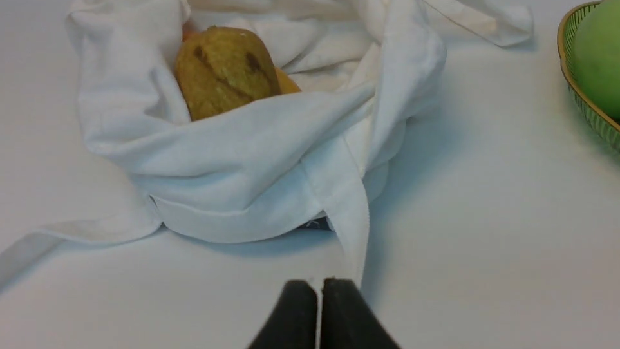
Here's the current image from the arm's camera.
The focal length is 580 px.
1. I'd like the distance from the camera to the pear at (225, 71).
11 in
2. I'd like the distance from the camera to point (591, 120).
13 in
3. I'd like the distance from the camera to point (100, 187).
13 in
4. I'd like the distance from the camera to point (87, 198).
13 in
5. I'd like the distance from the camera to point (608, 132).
13 in
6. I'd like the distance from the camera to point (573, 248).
12 in
